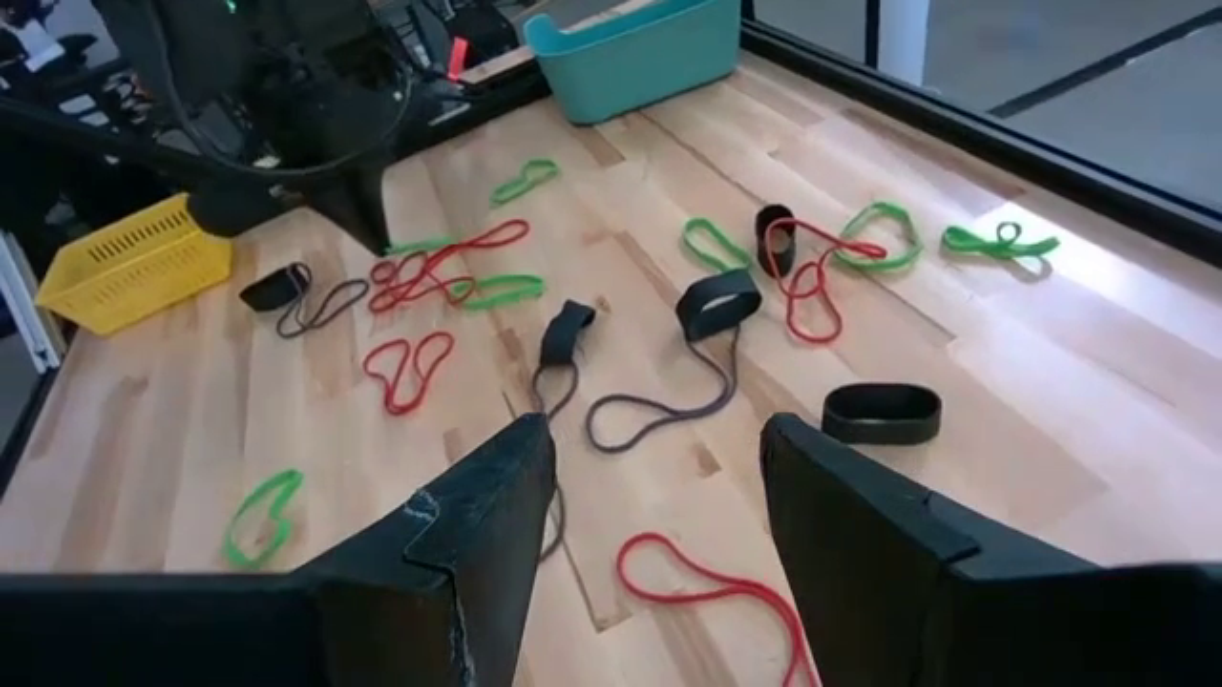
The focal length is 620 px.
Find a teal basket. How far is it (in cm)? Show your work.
Position in the image: (617, 65)
Edge pixels: (544, 72), (737, 48)
Span in the image = sqrt((737 - 544)^2 + (72 - 48)^2) = 194 px
Real span: about 18.2 cm
Distance = focal length * real span / span in the image = 620 * 18.2 / 194 = 58.2 cm
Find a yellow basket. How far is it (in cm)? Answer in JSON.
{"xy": [146, 260], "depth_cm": 54.0}
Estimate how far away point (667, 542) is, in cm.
29.1
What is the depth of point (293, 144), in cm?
39.5
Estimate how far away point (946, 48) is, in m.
2.053
